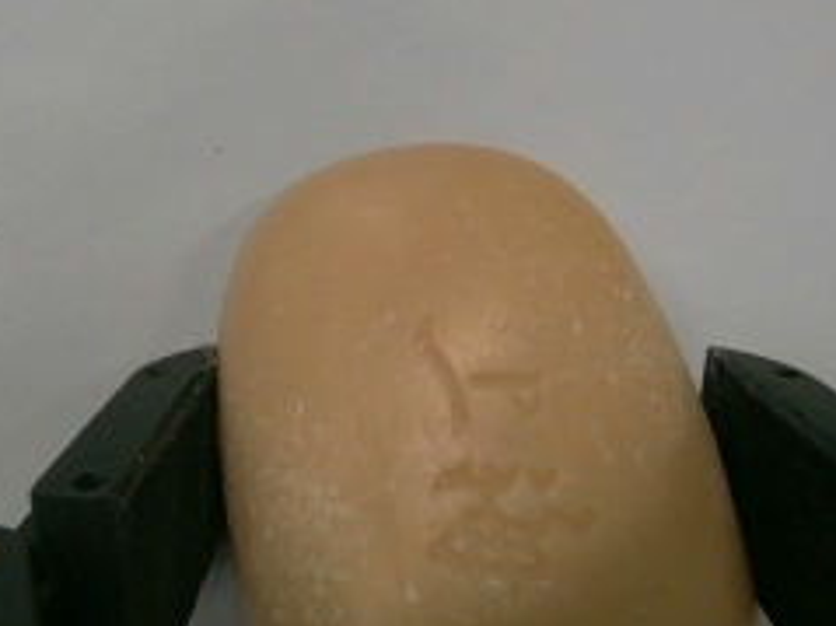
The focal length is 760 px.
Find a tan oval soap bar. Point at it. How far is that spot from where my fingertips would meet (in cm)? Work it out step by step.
Where the fingertips would meet: at (446, 407), depth ≈ 11.4 cm
Tan oval soap bar: at (498, 592), depth ≈ 6.5 cm
Ahead = object depth − fingertip depth = 6.5 − 11.4 = -4.9 cm
Right of the fingertips ≈ 0.0 cm
Down from the fingertips ≈ 1.3 cm
Total distance = √(ahead² + right² + down²) = √((-4.9)² + 0.0² + 1.3²) = 5.1 cm
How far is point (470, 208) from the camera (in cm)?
8.3
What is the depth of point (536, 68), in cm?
13.1
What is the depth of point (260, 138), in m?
0.126
